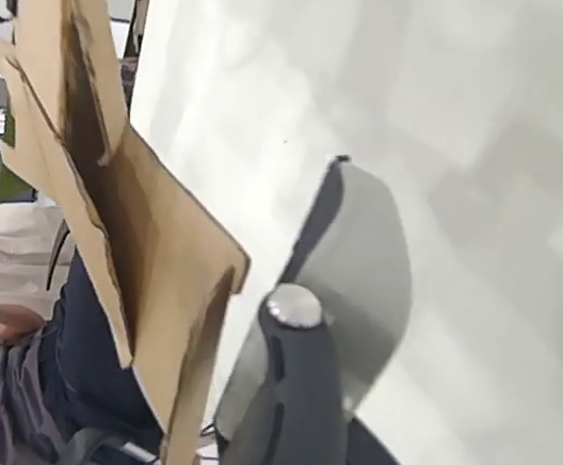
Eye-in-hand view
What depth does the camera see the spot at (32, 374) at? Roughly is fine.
0.93 m

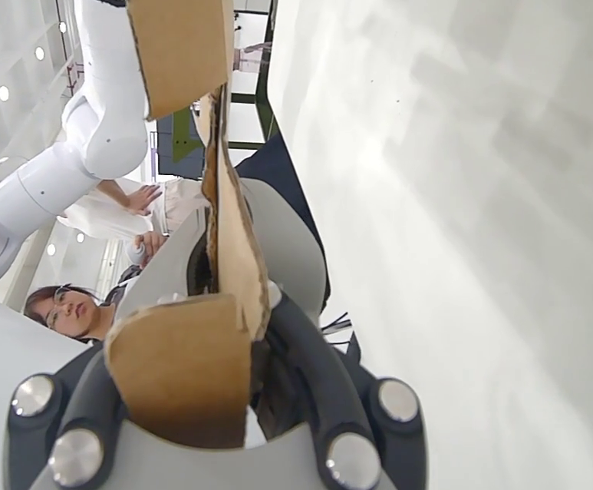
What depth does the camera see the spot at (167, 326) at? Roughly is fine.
0.06 m

